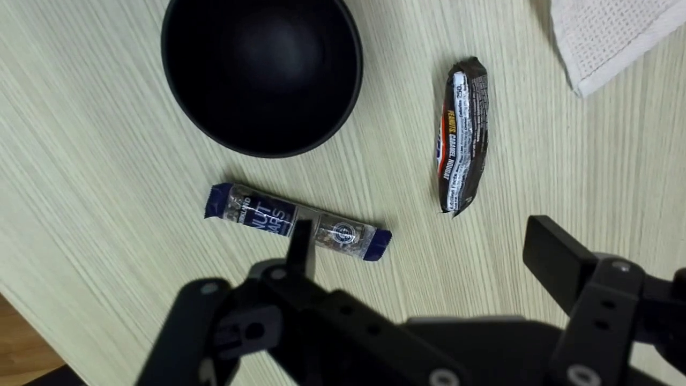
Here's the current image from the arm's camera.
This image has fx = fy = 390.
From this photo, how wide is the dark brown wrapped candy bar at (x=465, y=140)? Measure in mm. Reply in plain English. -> The true width of the dark brown wrapped candy bar at (x=465, y=140) is 38 millimetres.
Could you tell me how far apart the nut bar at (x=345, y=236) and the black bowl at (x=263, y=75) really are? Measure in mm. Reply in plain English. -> The 3D distance between the nut bar at (x=345, y=236) and the black bowl at (x=263, y=75) comes to 150 millimetres.
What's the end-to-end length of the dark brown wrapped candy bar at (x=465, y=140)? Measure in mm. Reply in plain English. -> Tip to tip, the dark brown wrapped candy bar at (x=465, y=140) measures about 127 millimetres.
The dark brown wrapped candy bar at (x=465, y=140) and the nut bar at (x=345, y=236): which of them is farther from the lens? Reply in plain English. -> Checking the dark brown wrapped candy bar at (x=465, y=140) against the nut bar at (x=345, y=236), the farther from the camera turns out to be the nut bar.
